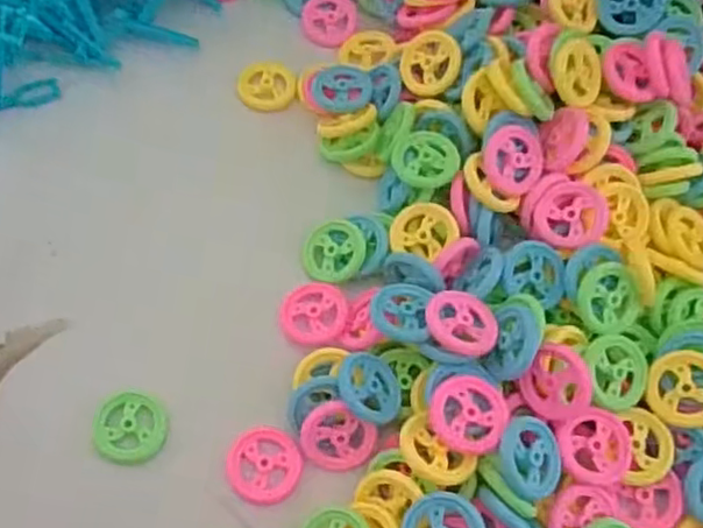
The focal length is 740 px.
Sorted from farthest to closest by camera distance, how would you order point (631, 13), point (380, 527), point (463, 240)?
point (631, 13), point (463, 240), point (380, 527)

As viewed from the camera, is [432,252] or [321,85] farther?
[321,85]

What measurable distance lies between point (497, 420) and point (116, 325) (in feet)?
0.678

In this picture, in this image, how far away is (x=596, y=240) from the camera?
32.6cm

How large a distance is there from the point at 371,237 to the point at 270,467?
0.360 ft

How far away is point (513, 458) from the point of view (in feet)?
0.903

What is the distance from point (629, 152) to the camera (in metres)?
0.352

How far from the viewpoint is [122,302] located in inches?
15.25

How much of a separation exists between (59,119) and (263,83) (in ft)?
0.345

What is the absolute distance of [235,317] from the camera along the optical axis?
0.427 m

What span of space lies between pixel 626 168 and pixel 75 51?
27.4 centimetres

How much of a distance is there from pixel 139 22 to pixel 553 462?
0.962 ft

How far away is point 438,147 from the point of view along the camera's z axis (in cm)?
33.8

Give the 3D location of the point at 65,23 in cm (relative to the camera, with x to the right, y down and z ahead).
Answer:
(-14.5, -12.1, 36.8)

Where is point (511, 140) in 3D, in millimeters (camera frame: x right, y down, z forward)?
(69, -54, 334)

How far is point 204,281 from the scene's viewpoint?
42.1 cm

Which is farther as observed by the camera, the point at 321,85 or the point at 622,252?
the point at 321,85

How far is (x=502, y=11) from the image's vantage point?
378 millimetres

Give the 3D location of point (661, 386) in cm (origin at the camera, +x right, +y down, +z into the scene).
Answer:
(12.4, 5.0, 30.7)

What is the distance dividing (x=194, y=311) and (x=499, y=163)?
18.9 cm

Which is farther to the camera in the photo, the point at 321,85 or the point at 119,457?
the point at 321,85

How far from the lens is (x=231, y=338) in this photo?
0.423 m

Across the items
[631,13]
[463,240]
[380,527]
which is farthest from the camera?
[631,13]
